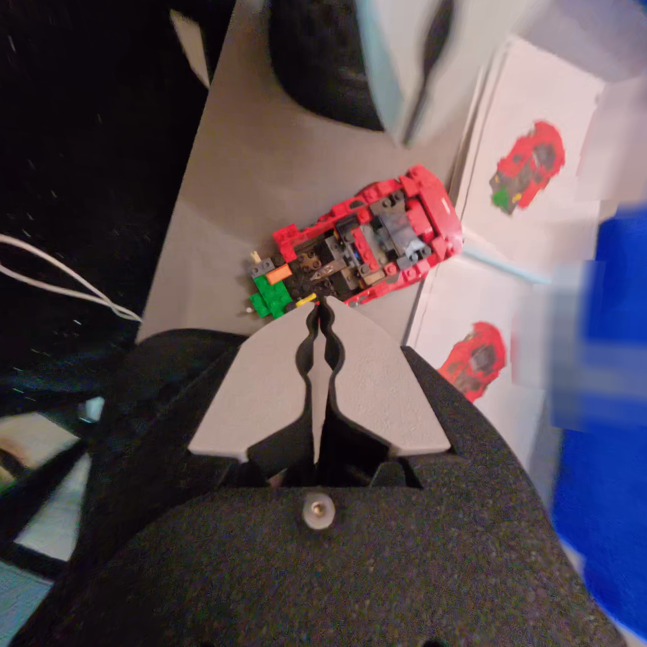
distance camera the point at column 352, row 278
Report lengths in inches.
The camera is 7in from the point at column 352, row 278.
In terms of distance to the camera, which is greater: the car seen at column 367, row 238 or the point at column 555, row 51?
That's the point at column 555, row 51.
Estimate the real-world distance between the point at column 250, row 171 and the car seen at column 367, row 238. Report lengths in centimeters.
9cm
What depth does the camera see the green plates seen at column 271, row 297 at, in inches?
It's about 7in away.
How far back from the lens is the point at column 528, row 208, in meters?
0.22m, roughly.
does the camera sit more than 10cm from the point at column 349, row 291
yes
